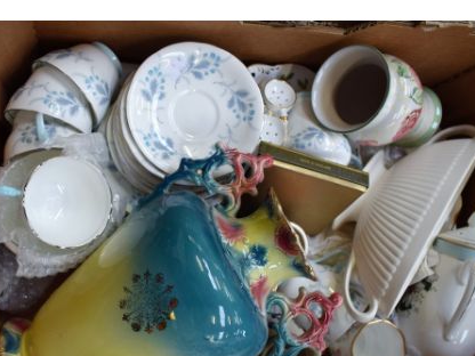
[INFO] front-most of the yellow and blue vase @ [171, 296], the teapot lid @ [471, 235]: the yellow and blue vase
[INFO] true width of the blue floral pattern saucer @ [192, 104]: 6 inches
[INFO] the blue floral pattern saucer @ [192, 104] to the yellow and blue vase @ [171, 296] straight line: 10 inches
